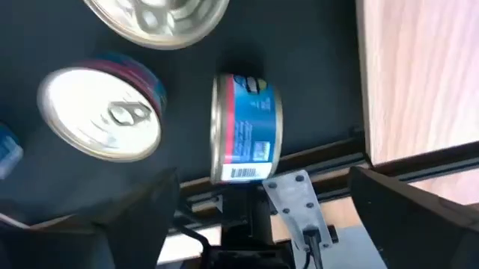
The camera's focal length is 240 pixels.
jaw tip to the wooden board located at column 419, row 75 distance (cm) ... 13.2
